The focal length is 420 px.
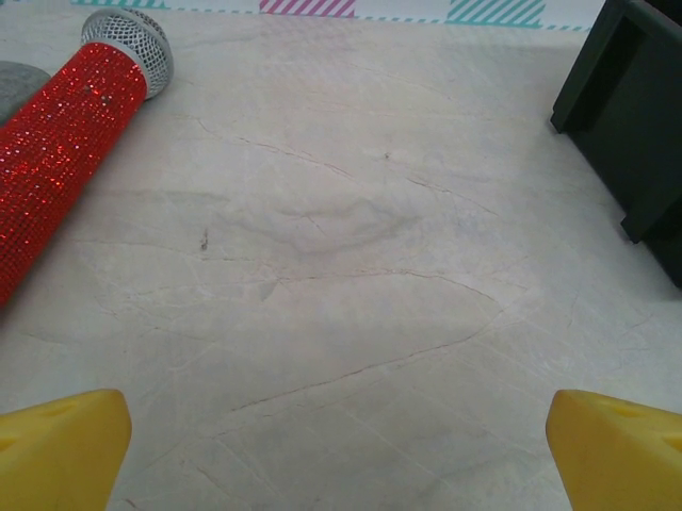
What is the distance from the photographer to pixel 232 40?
0.327 meters

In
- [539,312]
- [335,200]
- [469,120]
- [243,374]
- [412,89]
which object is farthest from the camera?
[412,89]

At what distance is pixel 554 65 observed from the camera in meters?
0.324

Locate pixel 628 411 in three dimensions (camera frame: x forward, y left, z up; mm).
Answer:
(78, -55, -29)

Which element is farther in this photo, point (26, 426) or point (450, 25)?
point (450, 25)

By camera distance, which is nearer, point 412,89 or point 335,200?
point 335,200

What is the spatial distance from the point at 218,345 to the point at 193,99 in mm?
182

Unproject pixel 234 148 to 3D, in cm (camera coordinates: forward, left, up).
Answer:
(24.3, 5.8, 6.3)

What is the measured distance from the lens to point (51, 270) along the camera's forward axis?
183 millimetres

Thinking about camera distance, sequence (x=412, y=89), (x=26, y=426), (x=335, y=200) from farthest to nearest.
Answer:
1. (x=412, y=89)
2. (x=335, y=200)
3. (x=26, y=426)

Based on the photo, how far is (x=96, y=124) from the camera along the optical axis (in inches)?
7.94

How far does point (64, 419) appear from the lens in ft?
0.245

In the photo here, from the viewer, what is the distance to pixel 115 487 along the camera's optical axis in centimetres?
13.3

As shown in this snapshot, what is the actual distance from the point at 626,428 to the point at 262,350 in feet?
0.400

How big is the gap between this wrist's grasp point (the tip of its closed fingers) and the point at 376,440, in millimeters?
61

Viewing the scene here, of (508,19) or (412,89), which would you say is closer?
(412,89)

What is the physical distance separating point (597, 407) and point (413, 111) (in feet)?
0.762

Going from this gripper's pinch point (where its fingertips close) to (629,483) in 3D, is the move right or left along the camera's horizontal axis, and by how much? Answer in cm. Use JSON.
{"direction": "right", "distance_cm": 4.8}

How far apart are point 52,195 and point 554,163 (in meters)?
0.262

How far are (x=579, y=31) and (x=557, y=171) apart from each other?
0.232 meters

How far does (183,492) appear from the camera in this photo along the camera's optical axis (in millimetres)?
132

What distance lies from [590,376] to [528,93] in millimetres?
215

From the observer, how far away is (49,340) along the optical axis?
163mm

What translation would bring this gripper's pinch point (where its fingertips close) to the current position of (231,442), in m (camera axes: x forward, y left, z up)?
(0.050, 0.036, -0.028)

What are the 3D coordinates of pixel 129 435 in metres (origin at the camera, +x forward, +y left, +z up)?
(0.095, 0.047, -0.041)

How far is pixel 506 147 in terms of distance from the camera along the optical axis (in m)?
0.254

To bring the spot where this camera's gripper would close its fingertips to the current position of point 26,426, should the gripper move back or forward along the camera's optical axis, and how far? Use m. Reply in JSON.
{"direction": "back", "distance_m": 0.021}
